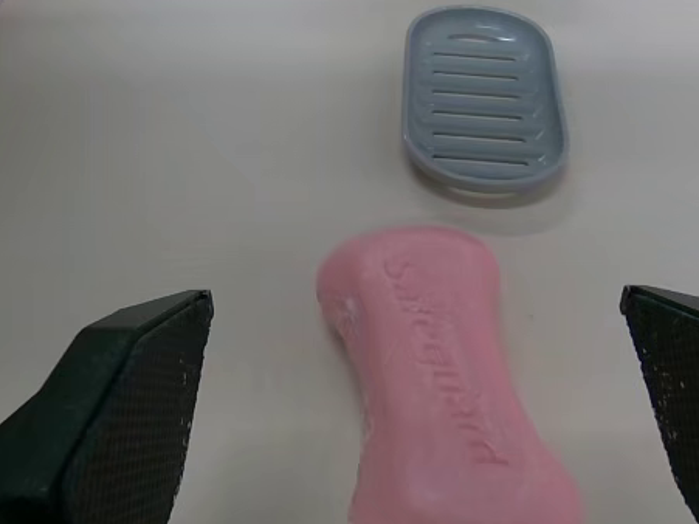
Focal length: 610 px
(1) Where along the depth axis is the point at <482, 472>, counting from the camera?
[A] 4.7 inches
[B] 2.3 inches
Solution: [A] 4.7 inches
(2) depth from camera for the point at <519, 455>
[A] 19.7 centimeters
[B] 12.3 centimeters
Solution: [B] 12.3 centimeters
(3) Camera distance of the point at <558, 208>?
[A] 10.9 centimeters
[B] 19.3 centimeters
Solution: [B] 19.3 centimeters
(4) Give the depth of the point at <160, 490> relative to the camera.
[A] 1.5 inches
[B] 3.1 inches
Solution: [B] 3.1 inches
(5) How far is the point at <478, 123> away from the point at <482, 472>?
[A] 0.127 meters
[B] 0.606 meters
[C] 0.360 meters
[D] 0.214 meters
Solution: [A] 0.127 meters
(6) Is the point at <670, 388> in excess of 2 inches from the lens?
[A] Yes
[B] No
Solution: [A] Yes
